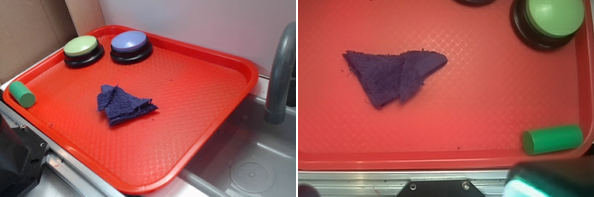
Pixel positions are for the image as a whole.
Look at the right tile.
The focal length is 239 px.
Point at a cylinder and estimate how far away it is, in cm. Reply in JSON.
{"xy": [551, 140], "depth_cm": 26.8}
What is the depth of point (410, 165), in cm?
27.8
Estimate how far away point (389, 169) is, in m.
0.283
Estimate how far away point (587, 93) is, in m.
0.287
